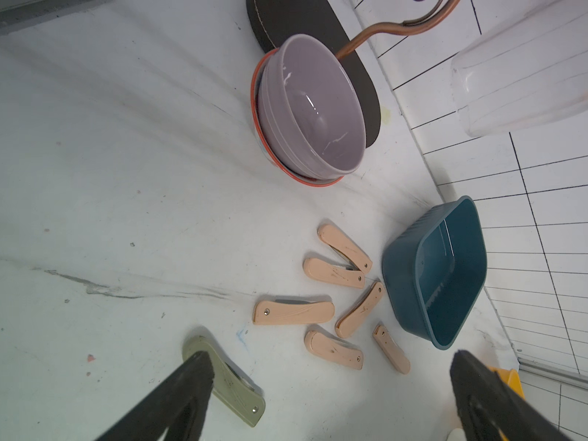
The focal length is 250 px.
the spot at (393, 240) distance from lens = 36.4 cm
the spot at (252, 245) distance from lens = 25.4 cm
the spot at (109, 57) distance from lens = 20.5 cm
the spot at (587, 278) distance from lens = 42.8 cm
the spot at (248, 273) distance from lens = 25.0 cm
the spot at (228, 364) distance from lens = 22.7 cm
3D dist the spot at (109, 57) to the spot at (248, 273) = 19.3 cm
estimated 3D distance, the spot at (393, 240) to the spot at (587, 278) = 45.4 cm
